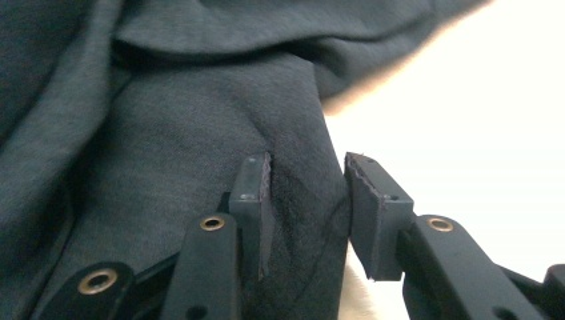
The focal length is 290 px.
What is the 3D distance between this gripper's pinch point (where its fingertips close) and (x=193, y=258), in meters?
0.061

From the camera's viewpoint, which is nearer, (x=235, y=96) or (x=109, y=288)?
(x=109, y=288)

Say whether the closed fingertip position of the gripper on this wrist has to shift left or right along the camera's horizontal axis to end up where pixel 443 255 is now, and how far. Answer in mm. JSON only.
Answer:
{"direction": "right", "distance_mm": 24}

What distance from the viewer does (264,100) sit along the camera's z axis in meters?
0.114

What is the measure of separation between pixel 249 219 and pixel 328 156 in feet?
0.128

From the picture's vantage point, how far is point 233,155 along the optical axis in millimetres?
112

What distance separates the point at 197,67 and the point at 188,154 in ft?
0.130

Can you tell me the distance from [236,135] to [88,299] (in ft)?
0.239

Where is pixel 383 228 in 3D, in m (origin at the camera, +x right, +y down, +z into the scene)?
(0.026, 0.018, 0.074)

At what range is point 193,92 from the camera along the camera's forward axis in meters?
0.118

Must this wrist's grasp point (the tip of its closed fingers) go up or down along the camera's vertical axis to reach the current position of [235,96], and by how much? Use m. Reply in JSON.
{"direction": "up", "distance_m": 0.032}

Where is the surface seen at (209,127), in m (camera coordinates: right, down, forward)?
(-0.028, -0.013, 0.113)

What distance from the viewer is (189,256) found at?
5.9 centimetres

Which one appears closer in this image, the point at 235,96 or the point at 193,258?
the point at 193,258

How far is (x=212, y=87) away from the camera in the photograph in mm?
119

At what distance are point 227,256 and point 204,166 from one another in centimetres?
5.8

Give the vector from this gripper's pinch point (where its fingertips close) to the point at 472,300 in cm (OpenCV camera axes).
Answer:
(2.3, 1.7, -6.4)

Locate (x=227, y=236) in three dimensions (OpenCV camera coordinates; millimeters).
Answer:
(-12, 17, 65)

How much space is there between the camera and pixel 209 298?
0.050m

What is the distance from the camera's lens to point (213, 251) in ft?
0.200

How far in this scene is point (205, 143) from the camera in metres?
0.112

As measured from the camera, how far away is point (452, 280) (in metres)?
0.053
